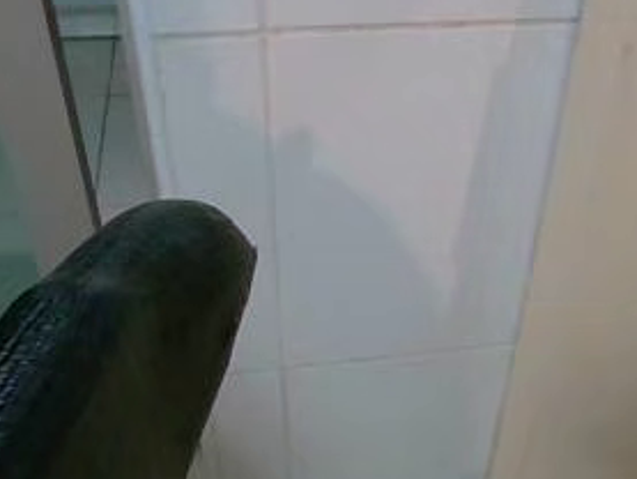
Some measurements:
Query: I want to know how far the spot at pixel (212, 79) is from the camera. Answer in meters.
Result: 0.486 m
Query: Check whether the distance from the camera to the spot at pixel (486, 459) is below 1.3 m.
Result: Yep
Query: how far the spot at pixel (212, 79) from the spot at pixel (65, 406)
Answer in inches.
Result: 16.9 in
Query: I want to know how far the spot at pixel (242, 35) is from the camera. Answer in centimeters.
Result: 47.0 cm
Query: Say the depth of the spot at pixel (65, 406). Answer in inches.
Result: 2.7 in
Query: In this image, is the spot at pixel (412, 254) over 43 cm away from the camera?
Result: Yep
